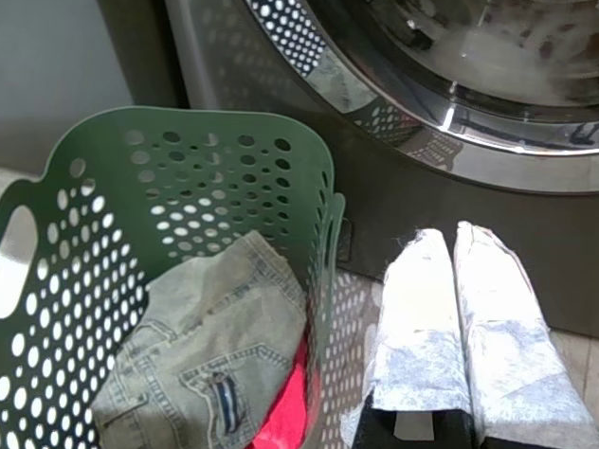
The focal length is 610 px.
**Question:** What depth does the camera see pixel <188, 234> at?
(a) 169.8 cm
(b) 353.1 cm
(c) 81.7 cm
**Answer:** (c)

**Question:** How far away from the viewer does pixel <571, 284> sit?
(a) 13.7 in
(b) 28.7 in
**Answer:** (b)

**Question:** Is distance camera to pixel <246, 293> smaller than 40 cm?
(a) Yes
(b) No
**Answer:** (b)

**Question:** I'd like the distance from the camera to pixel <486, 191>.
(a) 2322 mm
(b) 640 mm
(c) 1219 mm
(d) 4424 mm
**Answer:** (b)

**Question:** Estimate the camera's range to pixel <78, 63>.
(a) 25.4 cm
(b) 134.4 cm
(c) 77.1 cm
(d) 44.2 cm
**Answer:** (c)

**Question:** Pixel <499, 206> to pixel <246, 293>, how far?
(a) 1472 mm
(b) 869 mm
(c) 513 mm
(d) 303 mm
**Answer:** (d)

